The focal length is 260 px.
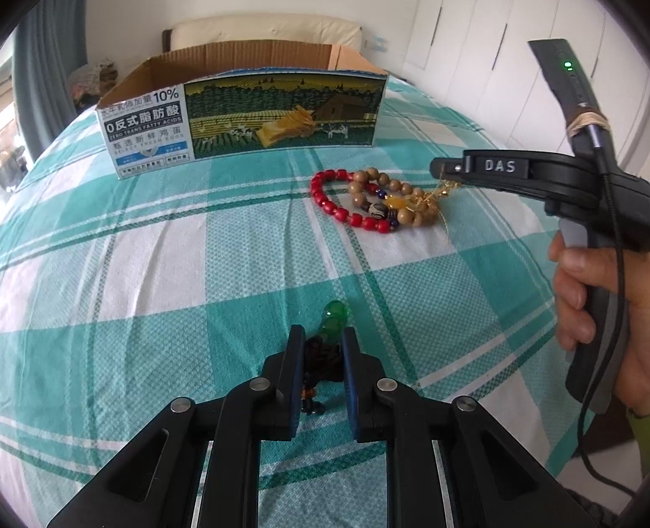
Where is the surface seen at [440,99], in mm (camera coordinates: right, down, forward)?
(1110, -1584, 1959)

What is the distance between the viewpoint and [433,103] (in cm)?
45.7

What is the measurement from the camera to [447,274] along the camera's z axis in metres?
0.17

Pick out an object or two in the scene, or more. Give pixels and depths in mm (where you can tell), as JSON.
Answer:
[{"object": "wooden bead bracelet", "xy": [401, 196]}, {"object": "dark knotted cord", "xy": [313, 363]}, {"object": "red bead bracelet", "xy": [341, 206]}, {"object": "open cardboard box", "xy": [247, 112], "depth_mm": 193}, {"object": "green pendant", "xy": [333, 319], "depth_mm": 132}]

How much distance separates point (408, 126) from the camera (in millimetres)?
328

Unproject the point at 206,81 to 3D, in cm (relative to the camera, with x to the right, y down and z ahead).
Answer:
(-9.4, -14.7, 15.5)

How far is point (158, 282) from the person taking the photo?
0.13 metres

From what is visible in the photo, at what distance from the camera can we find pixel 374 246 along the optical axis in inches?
6.81

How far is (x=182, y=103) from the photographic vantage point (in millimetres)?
162

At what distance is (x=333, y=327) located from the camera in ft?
0.42

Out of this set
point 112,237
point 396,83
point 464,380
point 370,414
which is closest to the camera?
point 370,414

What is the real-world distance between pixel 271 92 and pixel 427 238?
176 mm

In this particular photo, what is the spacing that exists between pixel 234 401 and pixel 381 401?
0.04 m

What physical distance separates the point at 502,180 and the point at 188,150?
0.24 m

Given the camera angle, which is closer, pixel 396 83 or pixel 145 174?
pixel 145 174

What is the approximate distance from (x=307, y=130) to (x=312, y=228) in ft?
0.39

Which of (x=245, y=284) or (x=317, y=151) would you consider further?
(x=317, y=151)

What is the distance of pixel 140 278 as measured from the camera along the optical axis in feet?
0.44
